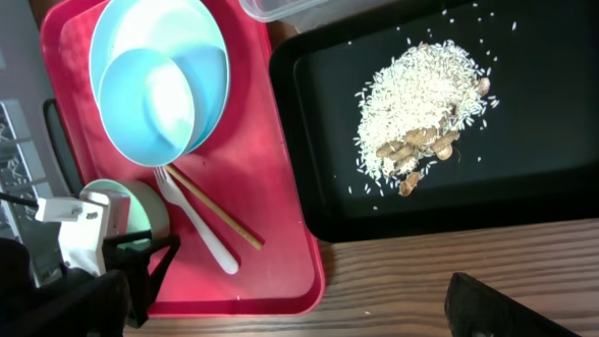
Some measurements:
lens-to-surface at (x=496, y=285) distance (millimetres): 306
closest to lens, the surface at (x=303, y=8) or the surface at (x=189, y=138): surface at (x=303, y=8)
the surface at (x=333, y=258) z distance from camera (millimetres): 351
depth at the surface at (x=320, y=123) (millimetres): 323
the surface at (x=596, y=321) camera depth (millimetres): 288
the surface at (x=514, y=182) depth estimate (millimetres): 283
